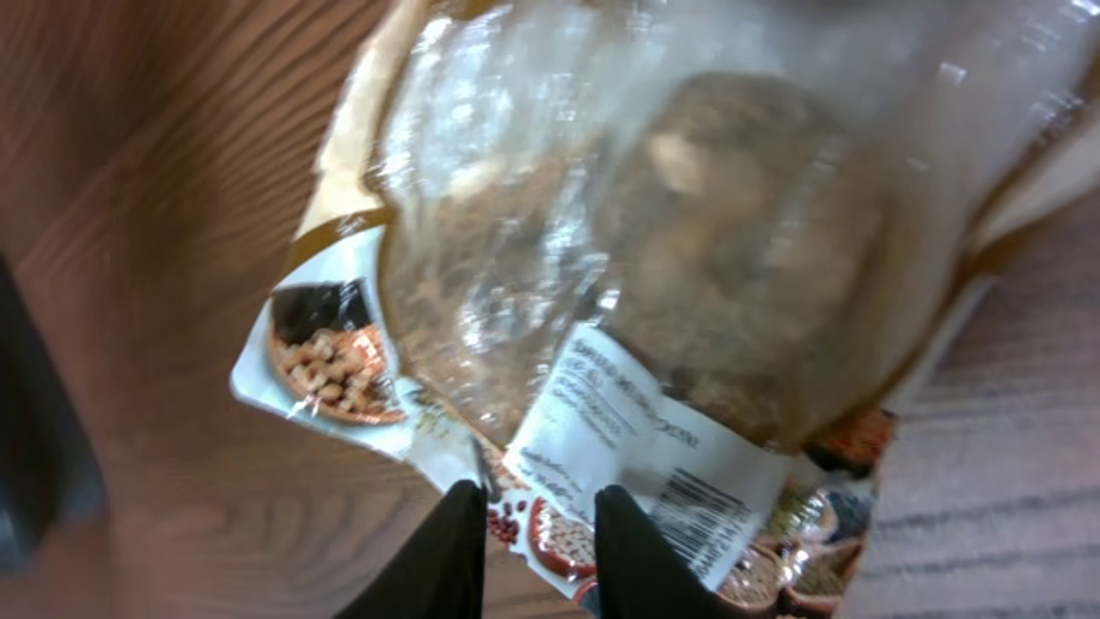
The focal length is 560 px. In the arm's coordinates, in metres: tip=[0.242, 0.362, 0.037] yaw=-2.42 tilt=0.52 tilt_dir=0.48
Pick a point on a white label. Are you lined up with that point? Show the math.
White label: pixel (662, 456)
Spot straight below the gripper: (577, 473)
Offset right in the image ~ 0.015 m
Offset up in the image ~ 0.007 m
Image right, in the arm's axes = (cos(yaw), sin(yaw)) = (cos(-2.42), sin(-2.42)) = (-0.751, -0.661)
Image up, in the arm's axes = (-sin(yaw), cos(yaw)) = (0.661, -0.751)
Move = offset right * image right + offset up * image up = 0.015 * (-0.751, -0.661) + 0.007 * (0.661, -0.751) = (-0.007, -0.015) m
New position = tip + move = (0.242, 0.362) + (-0.007, -0.015) = (0.235, 0.347) m
Length of the move = sqrt((-0.007)**2 + (-0.015)**2) = 0.017 m
Lined up (within 0.02 m)? 0.017 < 0.02, so yes
